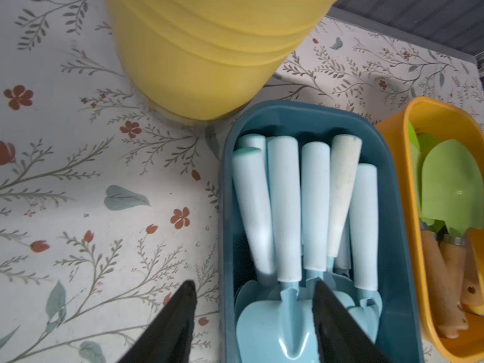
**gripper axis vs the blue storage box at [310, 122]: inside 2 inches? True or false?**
false

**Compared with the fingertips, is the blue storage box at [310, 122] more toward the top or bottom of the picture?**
top

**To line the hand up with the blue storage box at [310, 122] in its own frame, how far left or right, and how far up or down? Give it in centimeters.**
right by 5.1 centimeters, up by 3.3 centimeters

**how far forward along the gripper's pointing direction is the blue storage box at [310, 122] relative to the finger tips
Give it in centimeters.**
12.8 centimeters

